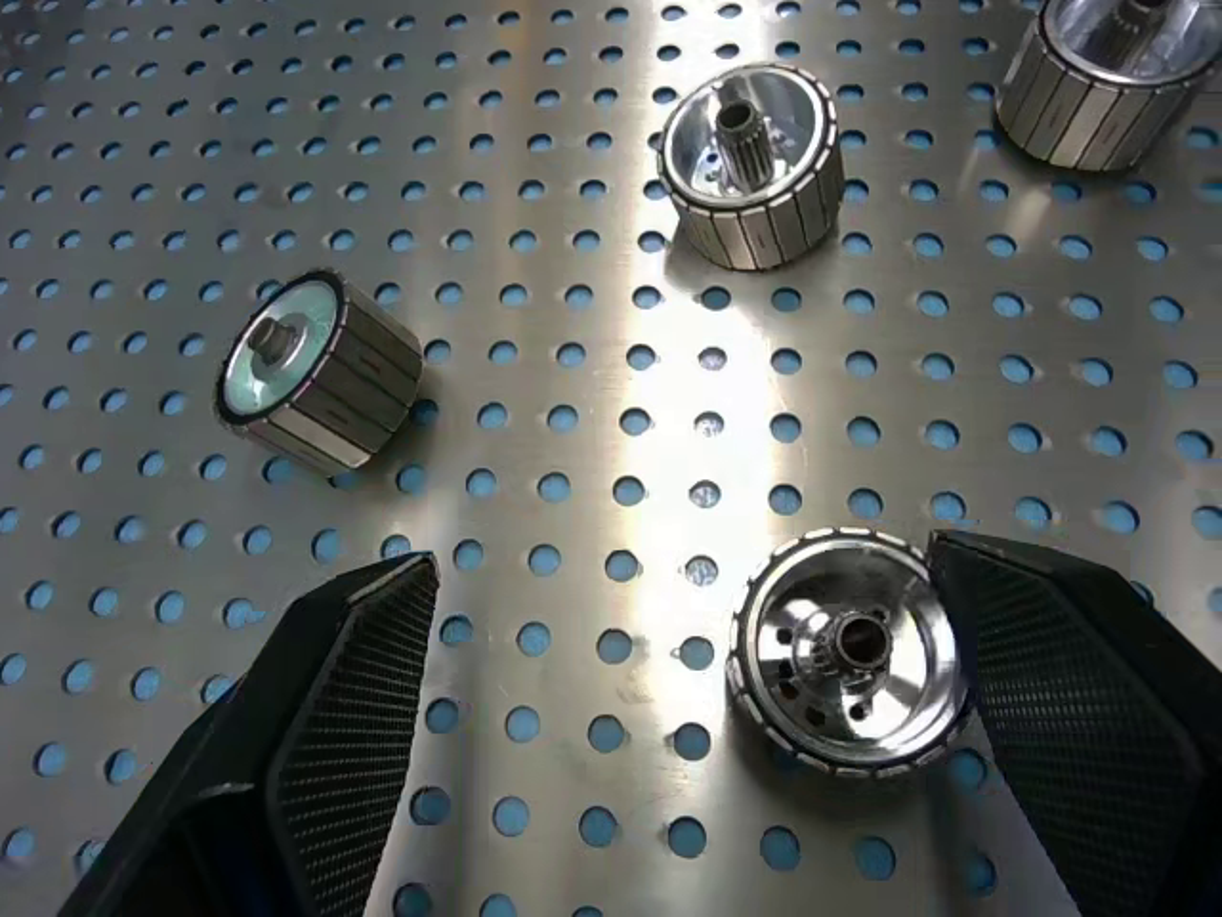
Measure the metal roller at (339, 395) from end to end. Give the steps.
Real size ≈ 3.6 cm
Opposite edges: (248, 323), (390, 435)
Apparent size = √((390 − 248)² + (435 − 323)²) = 181 px
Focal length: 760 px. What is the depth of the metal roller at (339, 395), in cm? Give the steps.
Depth = focal length × real size ÷ apparent size = 760 × 3.6 ÷ 181 = 15.1 cm
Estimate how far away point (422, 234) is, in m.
0.178
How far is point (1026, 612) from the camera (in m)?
0.082
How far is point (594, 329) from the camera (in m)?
0.162
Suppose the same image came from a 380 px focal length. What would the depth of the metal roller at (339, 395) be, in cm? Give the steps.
Depth = focal length × real size ÷ apparent size = 380 × 3.6 ÷ 181 = 7.6 cm
